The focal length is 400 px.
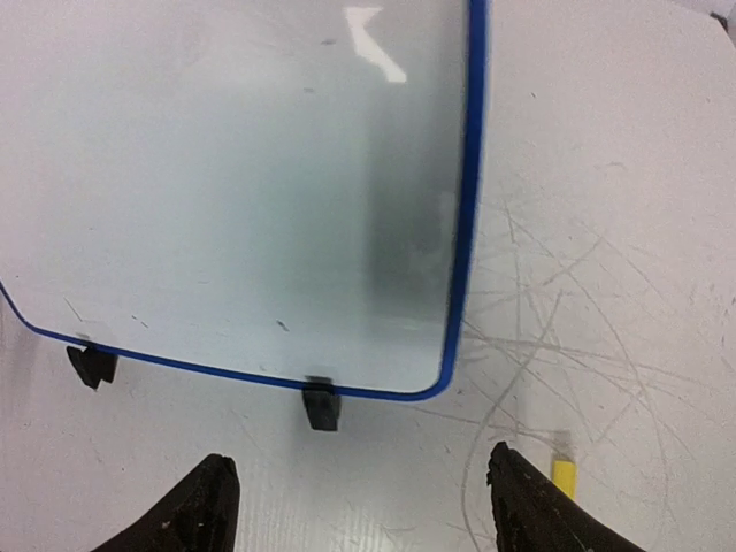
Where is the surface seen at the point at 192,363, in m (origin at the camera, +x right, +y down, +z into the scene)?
(-0.090, 0.047, 0.196)

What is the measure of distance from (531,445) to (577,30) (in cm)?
36.3

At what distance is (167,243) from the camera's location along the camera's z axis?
149mm

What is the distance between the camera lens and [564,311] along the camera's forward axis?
0.685 feet

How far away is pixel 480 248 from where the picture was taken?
22.8 centimetres

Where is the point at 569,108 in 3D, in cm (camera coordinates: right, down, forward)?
(16.1, -12.9, 25.7)

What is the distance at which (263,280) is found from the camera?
152mm

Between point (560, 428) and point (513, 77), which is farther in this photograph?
point (513, 77)

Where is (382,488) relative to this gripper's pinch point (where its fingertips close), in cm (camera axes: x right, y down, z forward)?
(0.9, 6.1, 9.5)

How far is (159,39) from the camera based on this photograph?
0.324 feet

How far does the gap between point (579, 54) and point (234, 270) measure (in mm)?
337

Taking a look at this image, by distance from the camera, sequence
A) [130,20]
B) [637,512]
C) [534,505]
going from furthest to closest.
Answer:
[637,512] → [130,20] → [534,505]

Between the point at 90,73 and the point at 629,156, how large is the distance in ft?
1.066

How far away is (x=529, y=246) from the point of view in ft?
0.736

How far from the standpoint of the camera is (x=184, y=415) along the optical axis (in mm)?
214

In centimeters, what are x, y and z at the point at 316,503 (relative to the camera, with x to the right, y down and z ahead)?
(-2.4, 12.3, 18.9)

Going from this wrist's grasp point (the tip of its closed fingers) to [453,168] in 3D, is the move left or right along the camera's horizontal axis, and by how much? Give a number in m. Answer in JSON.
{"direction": "right", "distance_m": 0.025}

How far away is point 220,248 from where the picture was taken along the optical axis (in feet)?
0.482

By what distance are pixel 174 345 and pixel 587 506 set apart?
241 mm

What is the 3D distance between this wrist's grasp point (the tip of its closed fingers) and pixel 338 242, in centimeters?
7.5

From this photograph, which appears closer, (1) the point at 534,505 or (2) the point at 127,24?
(1) the point at 534,505

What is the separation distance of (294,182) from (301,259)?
0.030 m

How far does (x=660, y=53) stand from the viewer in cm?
27.4

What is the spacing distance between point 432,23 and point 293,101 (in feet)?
0.149

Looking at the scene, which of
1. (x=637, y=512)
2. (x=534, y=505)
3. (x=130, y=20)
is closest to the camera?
(x=534, y=505)

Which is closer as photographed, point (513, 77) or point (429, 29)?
point (429, 29)

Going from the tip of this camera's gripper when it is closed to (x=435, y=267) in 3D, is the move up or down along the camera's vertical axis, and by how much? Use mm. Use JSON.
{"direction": "up", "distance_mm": 54}
